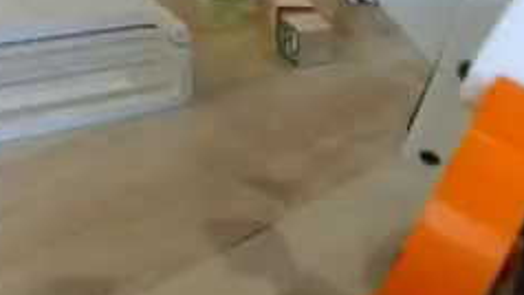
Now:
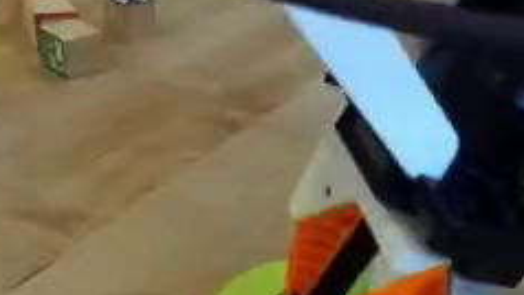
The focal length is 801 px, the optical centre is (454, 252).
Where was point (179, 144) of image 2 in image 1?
[388, 135]
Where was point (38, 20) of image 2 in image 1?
[280, 12]
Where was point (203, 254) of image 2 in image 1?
[399, 237]
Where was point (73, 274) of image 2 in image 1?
[286, 238]
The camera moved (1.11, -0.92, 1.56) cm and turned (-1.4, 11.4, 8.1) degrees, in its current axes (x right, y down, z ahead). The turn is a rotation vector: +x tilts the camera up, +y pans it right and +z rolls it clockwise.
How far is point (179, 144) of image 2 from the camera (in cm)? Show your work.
Match in image 1: (388, 135)
Lens distortion: small
With the camera's turn undone = (388, 135) rotated by (1.4, -11.4, -8.1) degrees = (204, 132)
Shift in x = 204 − 179 = 25 px
Pixels from centre = 204 − 454 = -250 px
Depth = (focal length × move right − pixels from centre × move ahead) / shift = (801 × 1.11 − (-250) × 1.56) / 25 = (889.11 − (-390)) / 25 = 1279.11 / 25 = 51.2 cm
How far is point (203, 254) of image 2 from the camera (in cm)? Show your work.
Match in image 1: (399, 237)
Lens distortion: small
With the camera's turn undone = (399, 237) rotated by (1.4, -11.4, -8.1) degrees = (232, 236)
Shift in x = 232 − 203 = 29 px
Pixels from centre = 232 − 454 = -222 px
Depth = (focal length × move right − pixels from centre × move ahead) / shift = (801 × 1.11 − (-222) × 1.56) / 29 = (889.11 − (-346.32)) / 29 = 1235.43 / 29 = 42.6 cm
